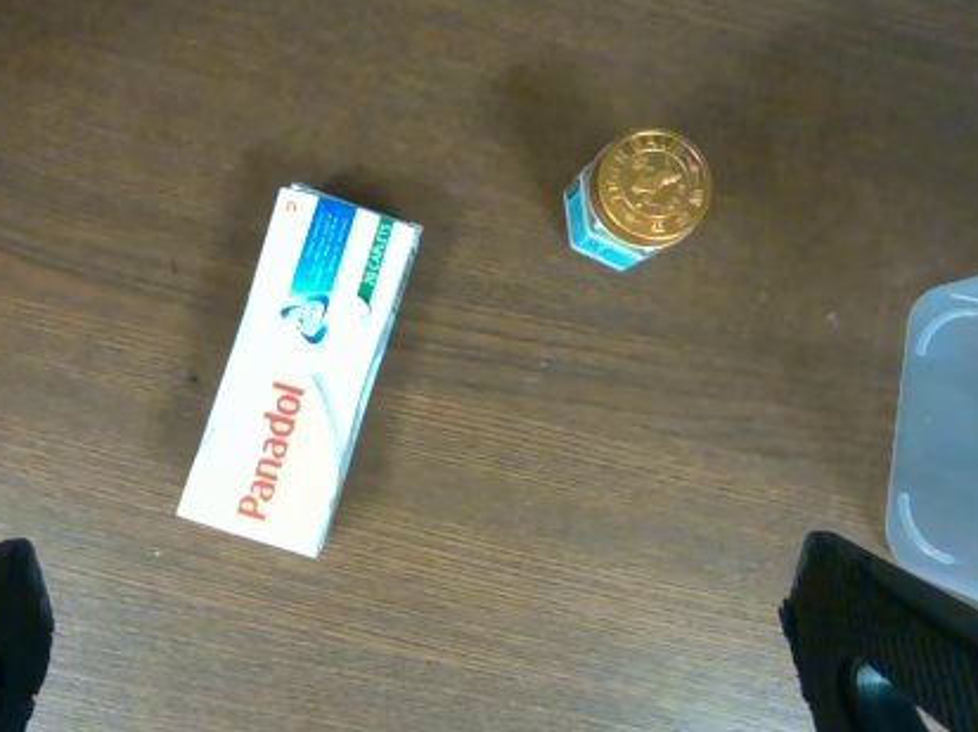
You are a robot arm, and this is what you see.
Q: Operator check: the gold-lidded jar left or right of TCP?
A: Right.
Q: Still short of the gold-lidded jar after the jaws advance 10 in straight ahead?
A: No.
